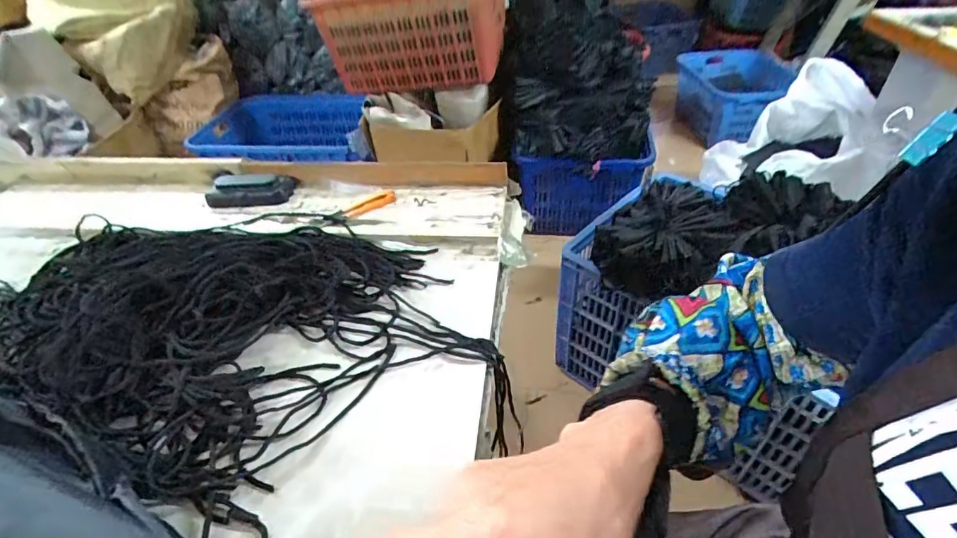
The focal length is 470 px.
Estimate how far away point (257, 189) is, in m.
0.614
